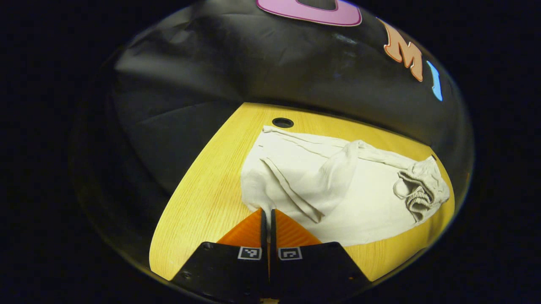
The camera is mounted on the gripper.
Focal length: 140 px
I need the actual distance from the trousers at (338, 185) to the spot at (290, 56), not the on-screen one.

Approximately 350mm.

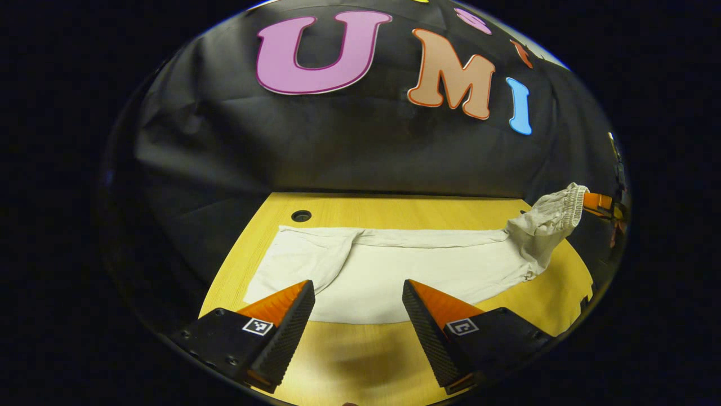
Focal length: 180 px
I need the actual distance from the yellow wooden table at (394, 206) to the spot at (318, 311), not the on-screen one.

Approximately 376mm.

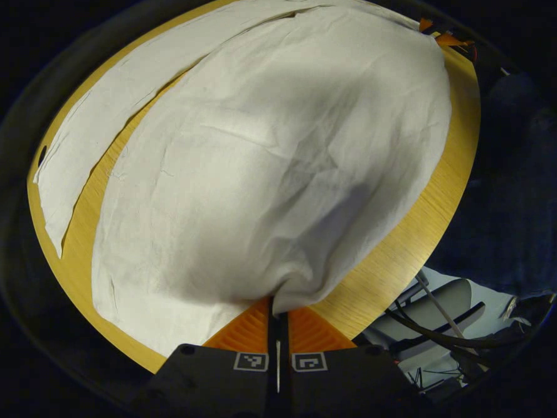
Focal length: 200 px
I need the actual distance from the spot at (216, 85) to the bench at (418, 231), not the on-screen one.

Approximately 227mm.

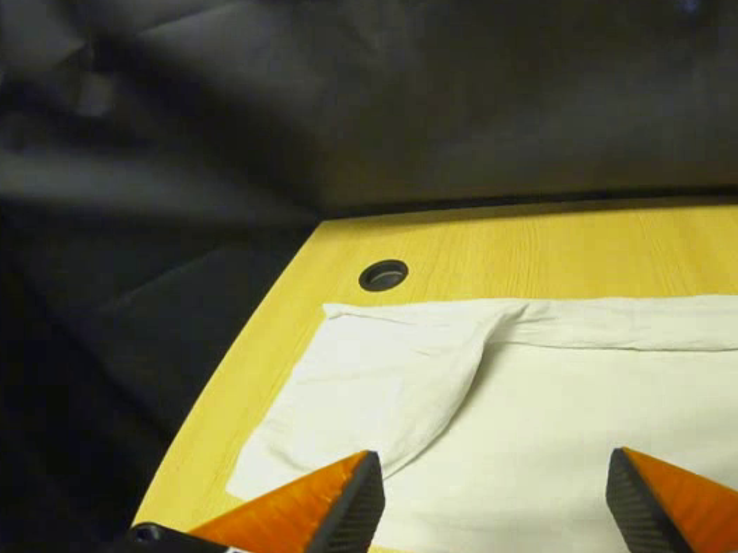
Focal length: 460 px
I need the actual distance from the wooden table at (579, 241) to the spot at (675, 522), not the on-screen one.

Approximately 380mm.

